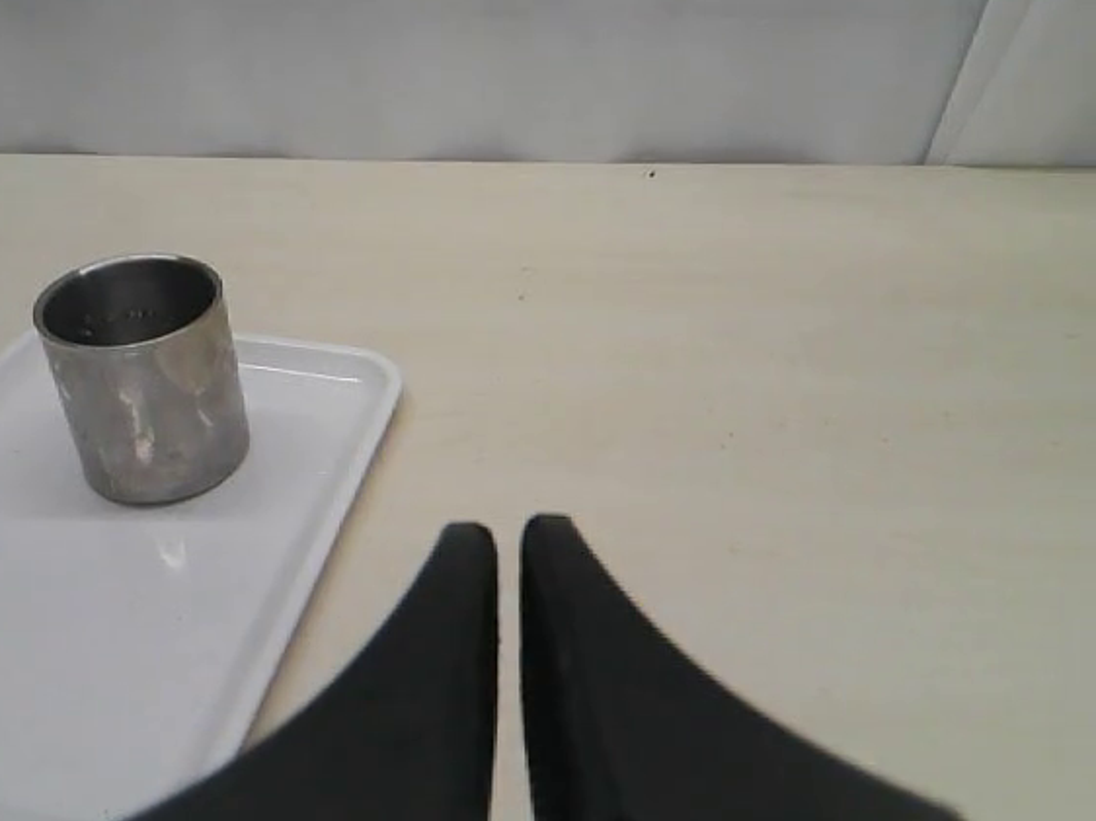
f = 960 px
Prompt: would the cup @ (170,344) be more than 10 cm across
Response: no

